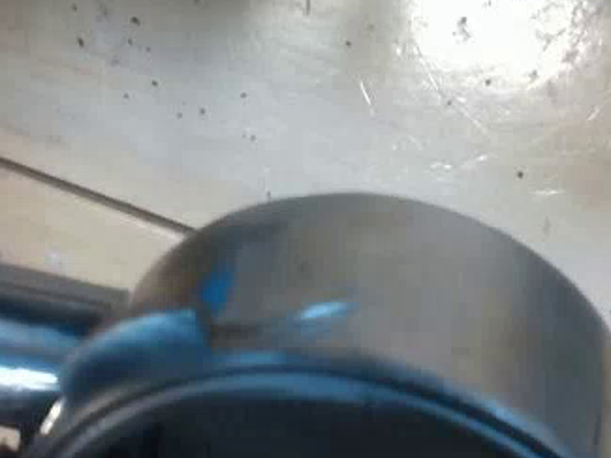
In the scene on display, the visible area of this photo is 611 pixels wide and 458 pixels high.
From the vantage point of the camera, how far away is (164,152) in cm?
27.0

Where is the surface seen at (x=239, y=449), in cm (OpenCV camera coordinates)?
(-0.7, 2.4, 12.2)

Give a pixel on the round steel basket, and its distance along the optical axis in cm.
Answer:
[376, 295], 10.0 cm

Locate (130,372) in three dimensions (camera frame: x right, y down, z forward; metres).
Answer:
(-0.015, 0.012, 0.096)

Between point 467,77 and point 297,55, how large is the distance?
0.038 meters

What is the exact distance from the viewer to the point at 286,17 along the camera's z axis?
0.244m

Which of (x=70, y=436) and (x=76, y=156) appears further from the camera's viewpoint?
(x=76, y=156)

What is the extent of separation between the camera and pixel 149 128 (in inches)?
10.62

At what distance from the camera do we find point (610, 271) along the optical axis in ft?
0.761

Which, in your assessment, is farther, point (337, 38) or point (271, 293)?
point (337, 38)

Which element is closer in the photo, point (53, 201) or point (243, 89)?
point (243, 89)

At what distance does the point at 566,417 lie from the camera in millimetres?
96

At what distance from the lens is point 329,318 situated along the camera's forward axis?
0.097 metres

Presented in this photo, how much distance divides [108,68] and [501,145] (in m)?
0.095

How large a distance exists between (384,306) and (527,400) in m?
0.014

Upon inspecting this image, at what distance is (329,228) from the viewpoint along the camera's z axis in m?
0.113

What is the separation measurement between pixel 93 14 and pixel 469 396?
19.5cm

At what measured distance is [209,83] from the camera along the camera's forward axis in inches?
10.15
